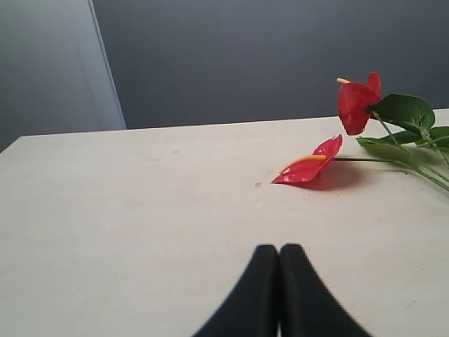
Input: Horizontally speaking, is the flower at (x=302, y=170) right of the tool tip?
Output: yes
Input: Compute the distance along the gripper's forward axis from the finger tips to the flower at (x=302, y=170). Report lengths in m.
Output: 0.392m
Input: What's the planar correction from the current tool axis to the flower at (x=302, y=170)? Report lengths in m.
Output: 0.035m to the right and 0.122m down
